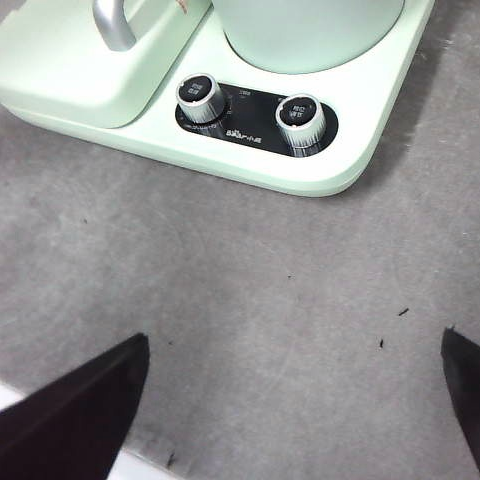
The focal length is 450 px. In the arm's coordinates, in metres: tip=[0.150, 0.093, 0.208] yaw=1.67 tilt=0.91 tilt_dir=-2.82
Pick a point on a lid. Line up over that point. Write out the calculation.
Lid: pixel (48, 62)
Going straight down, the gripper lands at: (374, 431)
Gap right in the image ≈ -0.233 m
Gap up in the image ≈ 0.270 m
Image right, in the arm's axes = (cos(yaw), sin(yaw)) = (cos(1.67), sin(1.67)) = (-0.099, 0.995)
Image up, in the arm's axes = (-sin(yaw), cos(yaw)) = (-0.995, -0.099)
Move = gap right × image right + gap up × image up = -0.233 × (-0.099, 0.995) + 0.270 × (-0.995, -0.099) = (-0.246, -0.259) m
New position = tip + move = (0.150, 0.093) + (-0.246, -0.259) = (-0.096, -0.166) m
Length of the move = √((-0.246)² + (-0.259)²) = 0.357 m
Lined up before moving (within 0.02 m)? 0.357 ≥ 0.02, so no
